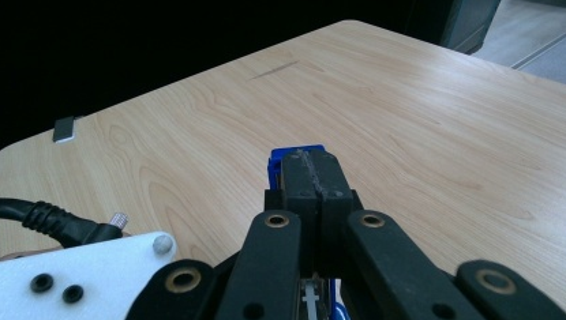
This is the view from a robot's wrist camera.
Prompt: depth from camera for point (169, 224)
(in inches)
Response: That's 9.9 in.

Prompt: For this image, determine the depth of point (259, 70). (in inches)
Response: About 17.4 in.

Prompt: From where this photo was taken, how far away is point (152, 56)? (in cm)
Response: Looks like 68.7 cm.

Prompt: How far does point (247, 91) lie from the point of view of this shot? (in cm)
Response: The depth is 39.9 cm.

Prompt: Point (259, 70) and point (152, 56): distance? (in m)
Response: Around 0.380 m.

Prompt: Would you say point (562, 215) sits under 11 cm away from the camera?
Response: Nope

